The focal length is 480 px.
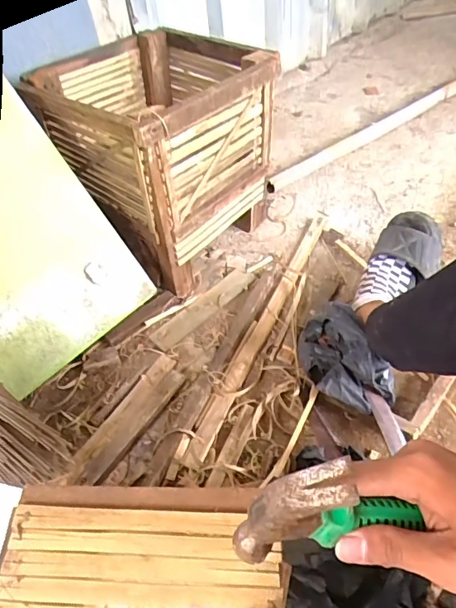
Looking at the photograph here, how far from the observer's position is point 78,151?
0.89m

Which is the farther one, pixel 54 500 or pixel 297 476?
pixel 54 500

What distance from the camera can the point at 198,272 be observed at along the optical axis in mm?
1034

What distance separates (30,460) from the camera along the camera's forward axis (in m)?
0.68

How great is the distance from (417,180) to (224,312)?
65.7 cm

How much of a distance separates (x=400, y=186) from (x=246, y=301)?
1.844ft

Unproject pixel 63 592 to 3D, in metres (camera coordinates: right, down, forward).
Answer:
(-0.116, 0.203, 0.335)

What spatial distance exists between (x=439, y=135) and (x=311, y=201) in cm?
49.6

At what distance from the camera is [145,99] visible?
3.497ft

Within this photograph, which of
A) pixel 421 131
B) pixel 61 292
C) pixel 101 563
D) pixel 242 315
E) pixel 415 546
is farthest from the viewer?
pixel 421 131

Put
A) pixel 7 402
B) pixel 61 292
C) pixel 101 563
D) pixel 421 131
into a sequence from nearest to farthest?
pixel 101 563 < pixel 7 402 < pixel 61 292 < pixel 421 131

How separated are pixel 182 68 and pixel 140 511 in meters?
0.91

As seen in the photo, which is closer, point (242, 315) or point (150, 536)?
point (150, 536)

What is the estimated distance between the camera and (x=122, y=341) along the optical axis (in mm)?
917

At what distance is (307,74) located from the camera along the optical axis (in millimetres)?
1519

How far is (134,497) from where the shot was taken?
383 mm

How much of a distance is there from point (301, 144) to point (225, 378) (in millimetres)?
801

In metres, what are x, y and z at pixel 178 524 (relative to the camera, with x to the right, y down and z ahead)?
(-0.038, 0.170, 0.366)

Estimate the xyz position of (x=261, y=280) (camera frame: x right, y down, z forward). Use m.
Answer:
(0.069, -0.048, 0.980)

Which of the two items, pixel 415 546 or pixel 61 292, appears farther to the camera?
pixel 61 292

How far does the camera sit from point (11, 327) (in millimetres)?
775

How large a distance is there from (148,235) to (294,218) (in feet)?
1.29

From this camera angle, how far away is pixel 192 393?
2.712 feet
